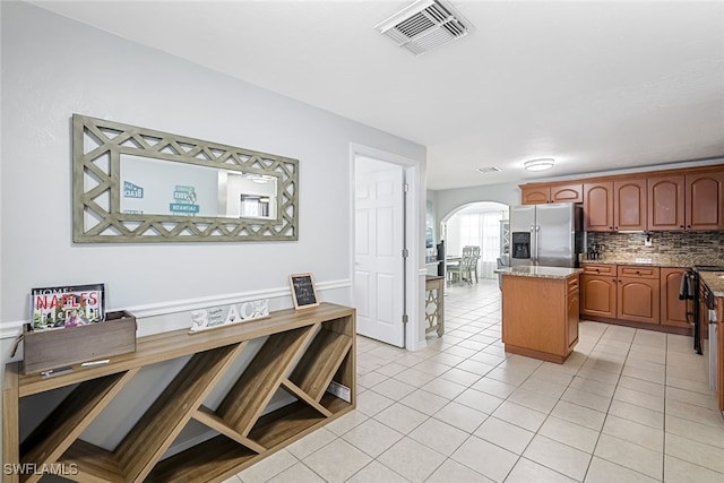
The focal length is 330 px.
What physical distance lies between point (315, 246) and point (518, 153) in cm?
322

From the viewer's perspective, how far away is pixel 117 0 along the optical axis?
153cm

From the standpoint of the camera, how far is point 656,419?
2389 millimetres

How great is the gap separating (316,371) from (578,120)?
3.27 meters

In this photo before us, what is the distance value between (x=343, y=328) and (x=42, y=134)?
6.90 ft

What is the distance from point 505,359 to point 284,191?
291 centimetres

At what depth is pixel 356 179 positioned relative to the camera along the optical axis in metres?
4.34

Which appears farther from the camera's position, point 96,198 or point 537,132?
point 537,132

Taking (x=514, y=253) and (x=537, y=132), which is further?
(x=514, y=253)

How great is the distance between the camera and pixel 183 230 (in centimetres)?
202

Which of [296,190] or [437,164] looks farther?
[437,164]

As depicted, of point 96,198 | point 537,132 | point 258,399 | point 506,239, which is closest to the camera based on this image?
point 96,198

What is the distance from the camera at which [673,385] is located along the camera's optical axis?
292cm

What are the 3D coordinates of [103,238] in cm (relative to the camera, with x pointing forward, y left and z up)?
(173, 136, 2)

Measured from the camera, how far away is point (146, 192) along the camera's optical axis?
1865 millimetres

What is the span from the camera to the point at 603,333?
15.0 ft

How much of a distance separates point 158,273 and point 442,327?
11.5 feet

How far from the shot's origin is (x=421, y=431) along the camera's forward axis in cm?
226

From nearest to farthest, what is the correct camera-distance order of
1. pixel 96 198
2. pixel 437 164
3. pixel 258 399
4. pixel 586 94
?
pixel 96 198 → pixel 258 399 → pixel 586 94 → pixel 437 164

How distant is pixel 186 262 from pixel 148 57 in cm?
121

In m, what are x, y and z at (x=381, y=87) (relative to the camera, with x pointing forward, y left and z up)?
(2.43, -0.15, 1.14)

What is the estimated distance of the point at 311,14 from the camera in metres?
1.62

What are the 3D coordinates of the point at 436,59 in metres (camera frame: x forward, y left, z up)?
(2.04, -0.46, 1.13)
